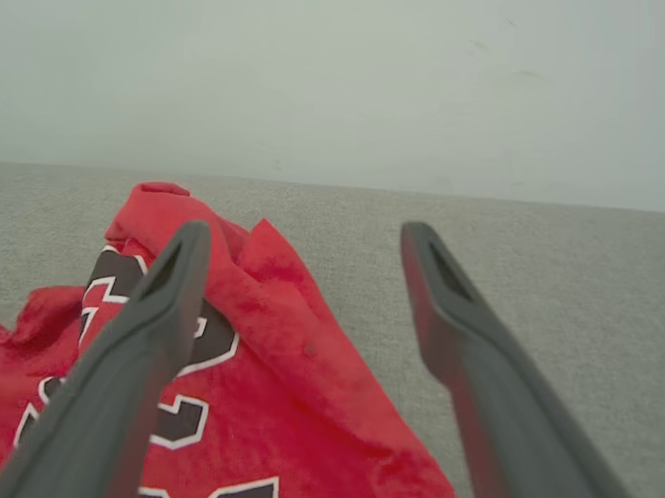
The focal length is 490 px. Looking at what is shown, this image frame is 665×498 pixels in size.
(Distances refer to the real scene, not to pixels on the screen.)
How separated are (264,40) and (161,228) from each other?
0.357 metres

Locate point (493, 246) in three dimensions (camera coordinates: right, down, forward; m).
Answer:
(0.112, -0.003, 0.348)

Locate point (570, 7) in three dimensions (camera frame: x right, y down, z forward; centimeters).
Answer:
(23.2, -23.6, 46.4)

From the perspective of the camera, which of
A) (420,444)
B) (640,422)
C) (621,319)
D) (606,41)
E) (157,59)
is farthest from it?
(157,59)

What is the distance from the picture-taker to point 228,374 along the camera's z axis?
219 mm

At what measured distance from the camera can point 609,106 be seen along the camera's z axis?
1.678ft

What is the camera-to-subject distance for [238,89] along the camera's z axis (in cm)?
55.0

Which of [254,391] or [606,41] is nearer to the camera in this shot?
[254,391]

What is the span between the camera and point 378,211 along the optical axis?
0.387 meters

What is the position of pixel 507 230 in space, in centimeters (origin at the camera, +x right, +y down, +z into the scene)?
(13.1, -1.5, 37.1)

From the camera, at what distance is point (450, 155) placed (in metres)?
0.564

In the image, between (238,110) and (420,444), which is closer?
(420,444)

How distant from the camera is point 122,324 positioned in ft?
0.259

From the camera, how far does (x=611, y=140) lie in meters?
0.531

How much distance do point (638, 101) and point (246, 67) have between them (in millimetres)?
421

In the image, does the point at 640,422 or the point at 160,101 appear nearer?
the point at 640,422

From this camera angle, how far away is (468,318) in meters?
0.084

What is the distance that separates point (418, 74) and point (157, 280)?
48.7 centimetres

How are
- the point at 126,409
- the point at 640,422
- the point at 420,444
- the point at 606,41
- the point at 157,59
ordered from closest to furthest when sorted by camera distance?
1. the point at 126,409
2. the point at 420,444
3. the point at 640,422
4. the point at 606,41
5. the point at 157,59

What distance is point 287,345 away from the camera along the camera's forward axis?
8.05 inches

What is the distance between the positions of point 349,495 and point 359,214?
0.748 ft

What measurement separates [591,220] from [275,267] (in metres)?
0.291

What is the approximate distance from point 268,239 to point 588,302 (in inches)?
7.93
